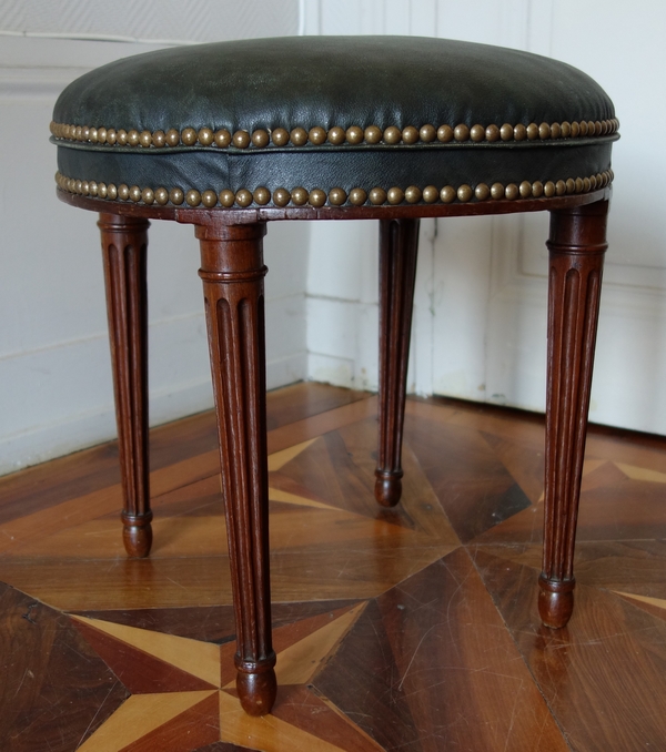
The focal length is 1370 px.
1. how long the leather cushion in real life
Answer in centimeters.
Best guess, 38 centimetres.
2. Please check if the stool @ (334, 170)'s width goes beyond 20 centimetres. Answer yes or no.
yes
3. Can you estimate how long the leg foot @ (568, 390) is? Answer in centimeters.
Somewhere around 34 centimetres.
